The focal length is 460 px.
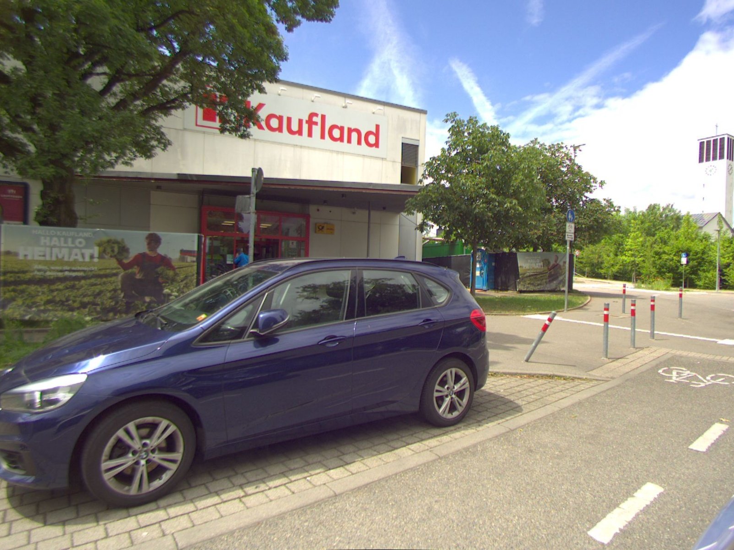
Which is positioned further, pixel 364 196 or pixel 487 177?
pixel 364 196

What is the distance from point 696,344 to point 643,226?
51.4 metres

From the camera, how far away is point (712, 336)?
32.5 feet

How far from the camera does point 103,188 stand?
68.1ft

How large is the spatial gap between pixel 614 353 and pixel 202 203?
1956 cm

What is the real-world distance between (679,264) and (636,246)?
6.27 m

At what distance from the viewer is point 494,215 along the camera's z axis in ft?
51.9

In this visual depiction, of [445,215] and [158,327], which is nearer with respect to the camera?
[158,327]

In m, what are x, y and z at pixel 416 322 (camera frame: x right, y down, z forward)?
(0.44, 0.41, 4.08)

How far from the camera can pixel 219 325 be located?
10.6 ft

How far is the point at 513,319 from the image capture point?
1214 cm

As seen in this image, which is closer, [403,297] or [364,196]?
[403,297]

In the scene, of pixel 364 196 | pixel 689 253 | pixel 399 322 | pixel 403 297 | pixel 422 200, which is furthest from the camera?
pixel 689 253

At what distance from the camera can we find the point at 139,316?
4.17 meters

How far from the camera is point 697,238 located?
45.2 meters

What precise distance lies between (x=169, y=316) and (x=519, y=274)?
813 inches

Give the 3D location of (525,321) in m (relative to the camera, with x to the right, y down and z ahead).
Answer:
(4.16, 1.17, 11.85)

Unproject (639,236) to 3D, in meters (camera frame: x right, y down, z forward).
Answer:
(29.10, -4.00, 47.53)

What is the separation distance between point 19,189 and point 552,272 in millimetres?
24454

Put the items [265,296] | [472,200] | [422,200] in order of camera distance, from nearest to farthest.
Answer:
[265,296] → [422,200] → [472,200]

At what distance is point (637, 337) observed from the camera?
972 cm

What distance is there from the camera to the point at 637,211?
55158 millimetres

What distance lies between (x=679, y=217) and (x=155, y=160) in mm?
60334
